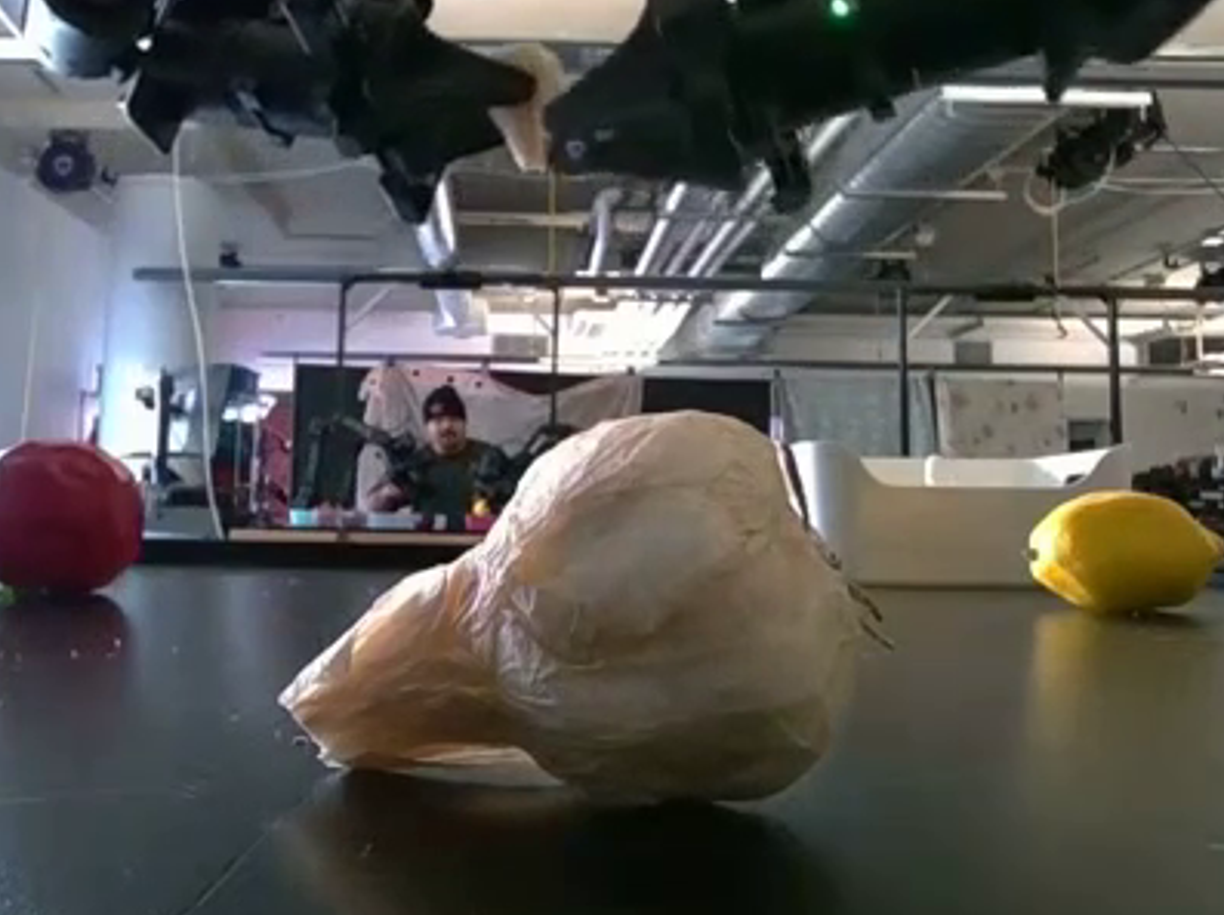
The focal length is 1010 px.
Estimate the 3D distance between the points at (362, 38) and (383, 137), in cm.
6.5
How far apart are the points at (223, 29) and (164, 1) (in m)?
0.048
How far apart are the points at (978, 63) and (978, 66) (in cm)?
0.3
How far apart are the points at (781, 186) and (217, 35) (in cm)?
29.6
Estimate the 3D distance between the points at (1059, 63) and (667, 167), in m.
0.170
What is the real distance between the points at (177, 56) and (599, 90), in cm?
22.8
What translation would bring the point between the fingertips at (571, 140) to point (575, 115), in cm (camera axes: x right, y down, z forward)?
0.0, -0.2, -3.1
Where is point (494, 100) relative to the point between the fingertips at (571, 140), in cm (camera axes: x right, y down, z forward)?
-3.7, -1.8, -0.3
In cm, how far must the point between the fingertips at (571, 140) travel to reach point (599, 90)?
4.3
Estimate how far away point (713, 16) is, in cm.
36.6
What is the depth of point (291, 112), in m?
0.514
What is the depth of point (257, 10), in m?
0.545
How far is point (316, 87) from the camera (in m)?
0.501
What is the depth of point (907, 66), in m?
0.406
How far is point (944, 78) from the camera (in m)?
0.413
